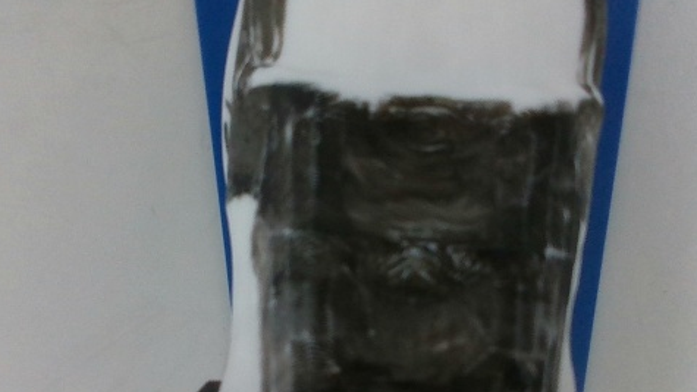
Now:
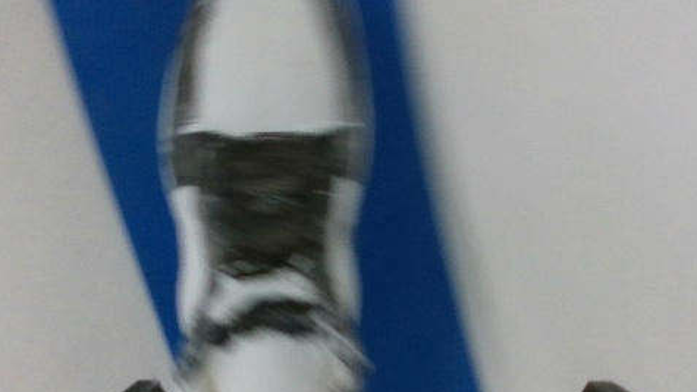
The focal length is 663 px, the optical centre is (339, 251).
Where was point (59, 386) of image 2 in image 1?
[86, 354]
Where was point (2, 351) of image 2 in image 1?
[22, 295]
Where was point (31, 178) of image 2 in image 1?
[121, 84]
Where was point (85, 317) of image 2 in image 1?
[144, 283]
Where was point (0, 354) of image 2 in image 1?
[19, 298]
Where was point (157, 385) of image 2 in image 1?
on the gripper
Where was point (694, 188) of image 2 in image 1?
out of view
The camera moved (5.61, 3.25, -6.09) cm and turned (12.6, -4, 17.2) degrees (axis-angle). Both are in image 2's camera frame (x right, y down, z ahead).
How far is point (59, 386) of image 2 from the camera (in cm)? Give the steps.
In image 1: (86, 354)
Lens distortion: small
Corrected for the turn = (86, 354) rotated by (-12.6, 4, -17.2) degrees = (187, 574)
Shift in y = 574 - 386 = 188 px
Pixels from centre = 574 - 251 = 323 px
Depth = (focal length * move down - pixels from centre * move ahead) / shift = (663 * 3.25 - 323 * (-6.09)) / 188 = (2154.75 - (-1967.07)) / 188 = 4121.82 / 188 = 21.9 cm
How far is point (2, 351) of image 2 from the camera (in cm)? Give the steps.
In image 1: (22, 295)
Lens distortion: small
Corrected for the turn = (22, 295) rotated by (-12.6, 4, -17.2) degrees = (111, 530)
Shift in y = 530 - 351 = 179 px
Pixels from centre = 530 - 251 = 279 px
Depth = (focal length * move down - pixels from centre * move ahead) / shift = (663 * 3.25 - 279 * (-6.09)) / 179 = (2154.75 - (-1699.11)) / 179 = 3853.86 / 179 = 21.5 cm
